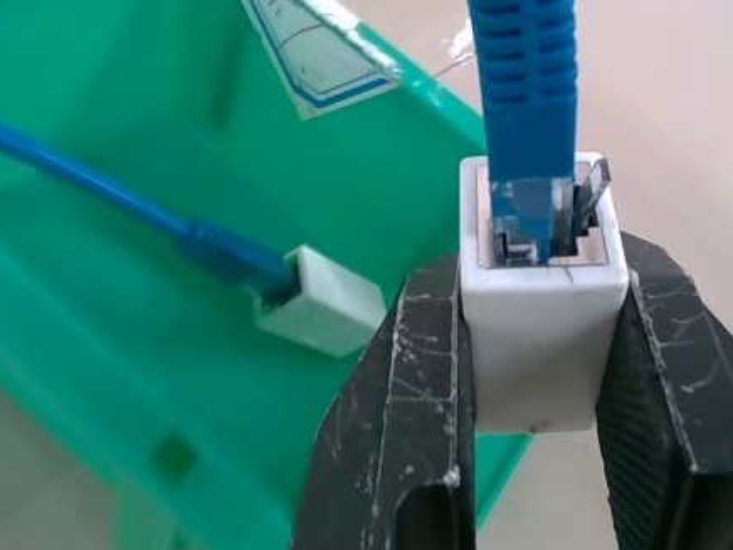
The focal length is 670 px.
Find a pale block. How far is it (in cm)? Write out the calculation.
Location: (318, 303)
Endpoints: (299, 344), (342, 266)
Size in pixels = √((342 - 299)² + (344 - 266)²) = 89 px
Real size ≈ 2.5 cm
Distance from the camera = focal length × real size / size in pixels = 670 × 2.5 / 89 = 18.8 cm
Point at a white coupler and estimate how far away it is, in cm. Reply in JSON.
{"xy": [542, 303], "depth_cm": 7.4}
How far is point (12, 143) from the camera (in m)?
0.12
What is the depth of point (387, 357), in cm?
6.9
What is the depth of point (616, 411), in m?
0.07
